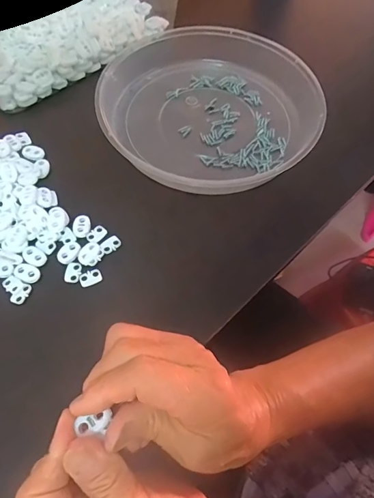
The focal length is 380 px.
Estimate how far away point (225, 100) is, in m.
0.40
